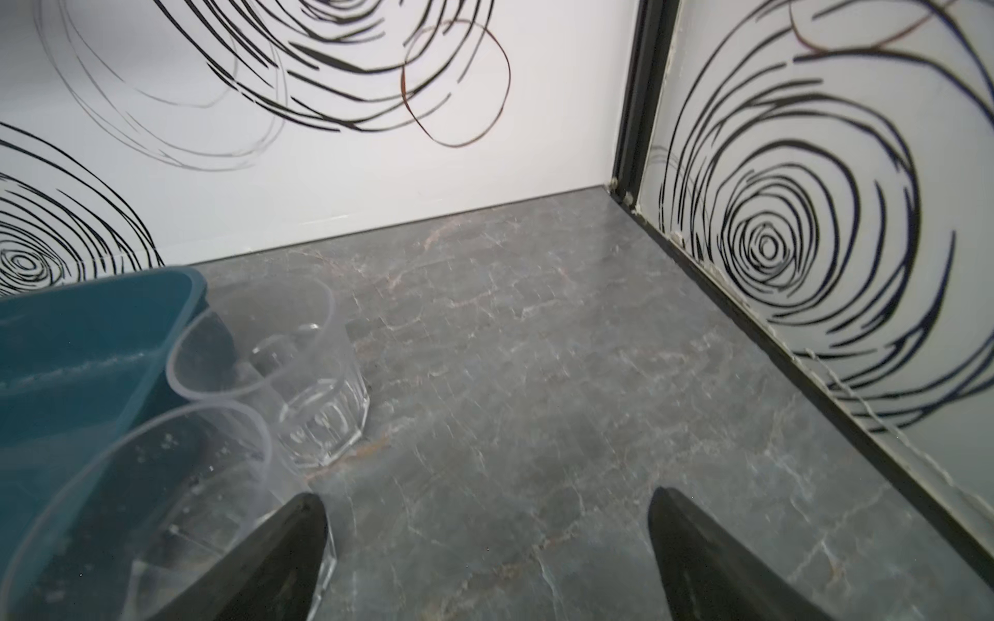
fingertip-to-plastic bin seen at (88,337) distance (inches): 14.7
